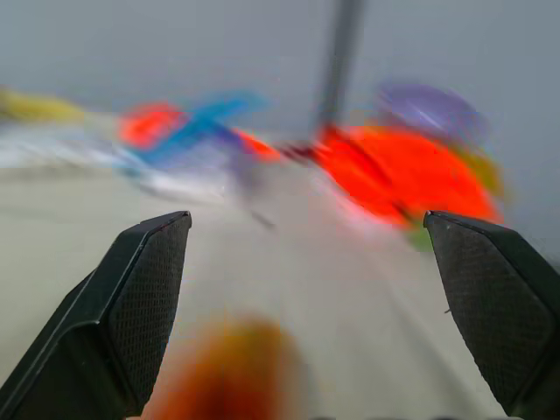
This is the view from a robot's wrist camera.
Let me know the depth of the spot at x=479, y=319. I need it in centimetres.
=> 7.6 cm.
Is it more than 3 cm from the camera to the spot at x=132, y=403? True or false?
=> True.
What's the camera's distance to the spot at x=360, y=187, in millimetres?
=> 361 mm.
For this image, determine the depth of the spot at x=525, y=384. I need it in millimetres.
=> 62 mm.
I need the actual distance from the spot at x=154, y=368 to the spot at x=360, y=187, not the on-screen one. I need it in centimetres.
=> 31.5 cm.
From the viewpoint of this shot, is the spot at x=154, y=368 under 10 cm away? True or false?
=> True.
